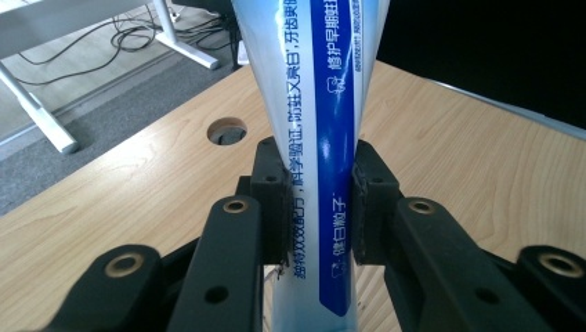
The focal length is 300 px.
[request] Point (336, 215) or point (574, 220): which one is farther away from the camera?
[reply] point (574, 220)
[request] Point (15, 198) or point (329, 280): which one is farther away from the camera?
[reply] point (15, 198)
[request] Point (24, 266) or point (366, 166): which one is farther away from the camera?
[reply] point (24, 266)
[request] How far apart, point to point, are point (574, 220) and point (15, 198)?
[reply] 141.4cm
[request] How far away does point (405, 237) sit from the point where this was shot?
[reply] 7.0cm
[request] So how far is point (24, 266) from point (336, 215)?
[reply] 30.8cm
